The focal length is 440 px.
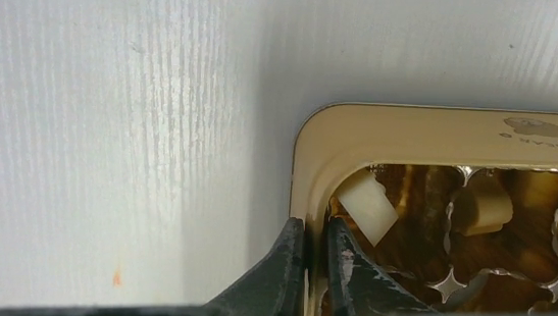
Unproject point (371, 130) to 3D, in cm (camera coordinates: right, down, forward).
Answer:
(3.1, -0.9, 14.5)

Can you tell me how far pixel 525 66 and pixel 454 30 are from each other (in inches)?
1.43

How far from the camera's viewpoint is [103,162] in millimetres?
184

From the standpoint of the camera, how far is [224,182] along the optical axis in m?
0.189

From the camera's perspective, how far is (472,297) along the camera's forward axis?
0.173 m

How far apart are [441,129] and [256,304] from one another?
0.325ft

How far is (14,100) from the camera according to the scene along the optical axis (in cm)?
17.3

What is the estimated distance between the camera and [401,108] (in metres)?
0.177

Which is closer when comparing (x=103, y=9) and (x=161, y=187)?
(x=103, y=9)

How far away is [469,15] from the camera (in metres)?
0.167

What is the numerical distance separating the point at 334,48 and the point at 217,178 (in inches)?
2.82

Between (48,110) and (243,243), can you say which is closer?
(48,110)

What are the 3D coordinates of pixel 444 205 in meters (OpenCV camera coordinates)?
(0.068, 0.020, 0.175)

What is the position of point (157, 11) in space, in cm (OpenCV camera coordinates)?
(-4.3, -5.2, 16.3)

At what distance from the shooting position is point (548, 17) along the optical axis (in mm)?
168

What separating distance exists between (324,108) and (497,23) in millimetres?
76

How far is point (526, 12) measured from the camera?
167mm

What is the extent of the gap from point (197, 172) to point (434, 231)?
101mm

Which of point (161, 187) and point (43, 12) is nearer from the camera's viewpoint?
point (43, 12)

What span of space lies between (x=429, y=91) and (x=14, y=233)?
183 millimetres

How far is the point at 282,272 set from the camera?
95 mm
